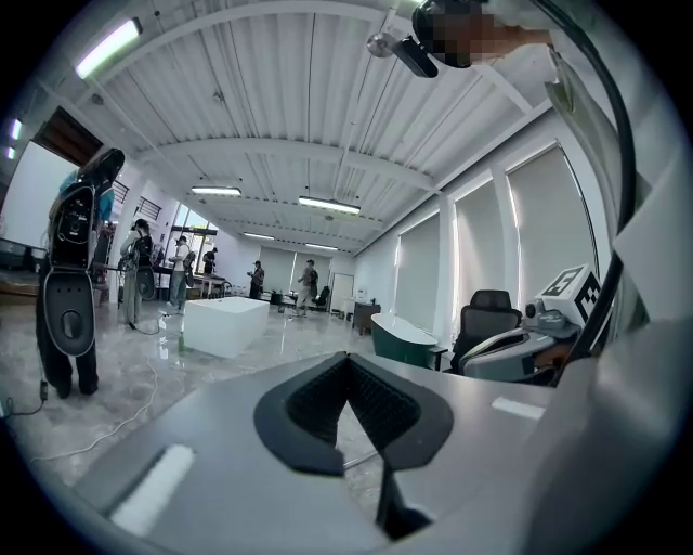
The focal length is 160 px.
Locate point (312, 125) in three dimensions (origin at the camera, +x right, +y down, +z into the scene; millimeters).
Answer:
(-412, -1887, 1618)

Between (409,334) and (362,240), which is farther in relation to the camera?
(362,240)

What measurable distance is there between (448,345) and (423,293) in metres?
1.07

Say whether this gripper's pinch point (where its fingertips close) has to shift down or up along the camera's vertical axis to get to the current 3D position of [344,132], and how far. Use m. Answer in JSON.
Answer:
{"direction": "up", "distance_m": 1.868}

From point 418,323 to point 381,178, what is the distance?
106.20 inches

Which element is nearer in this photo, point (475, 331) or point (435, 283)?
point (475, 331)

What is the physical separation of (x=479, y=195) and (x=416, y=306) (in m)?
2.15

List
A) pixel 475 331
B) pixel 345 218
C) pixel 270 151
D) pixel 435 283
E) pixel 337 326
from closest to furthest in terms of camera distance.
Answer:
pixel 475 331 → pixel 270 151 → pixel 435 283 → pixel 345 218 → pixel 337 326

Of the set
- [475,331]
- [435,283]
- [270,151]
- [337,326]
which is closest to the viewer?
[475,331]

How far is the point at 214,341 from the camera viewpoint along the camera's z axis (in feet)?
5.12

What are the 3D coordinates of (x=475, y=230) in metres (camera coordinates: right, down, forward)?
(1.750, -0.582, 1.795)

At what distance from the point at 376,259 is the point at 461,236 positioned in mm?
2878

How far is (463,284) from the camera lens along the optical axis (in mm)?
1947

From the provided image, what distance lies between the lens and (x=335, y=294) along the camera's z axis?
4.83 m

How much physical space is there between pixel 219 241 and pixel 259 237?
1.40 m

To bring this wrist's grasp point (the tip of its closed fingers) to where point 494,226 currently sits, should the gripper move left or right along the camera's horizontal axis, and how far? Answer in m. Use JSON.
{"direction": "right", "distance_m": 1.800}

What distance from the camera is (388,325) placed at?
95.86 inches

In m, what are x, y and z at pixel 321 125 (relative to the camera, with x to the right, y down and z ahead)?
(-0.299, -1.870, 1.614)

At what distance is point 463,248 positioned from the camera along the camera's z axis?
1.99m

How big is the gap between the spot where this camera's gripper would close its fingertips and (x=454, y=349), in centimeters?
217.0

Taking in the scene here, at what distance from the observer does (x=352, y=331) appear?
424.1 cm

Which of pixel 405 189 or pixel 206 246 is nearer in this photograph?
pixel 405 189

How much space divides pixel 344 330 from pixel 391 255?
92.58 inches

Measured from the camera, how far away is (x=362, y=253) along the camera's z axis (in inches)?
193.87

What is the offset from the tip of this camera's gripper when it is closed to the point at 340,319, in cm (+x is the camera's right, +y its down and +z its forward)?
(-15.1, 142.4, 505.9)

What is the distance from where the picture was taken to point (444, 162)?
1868 mm

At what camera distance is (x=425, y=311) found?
270.0 cm
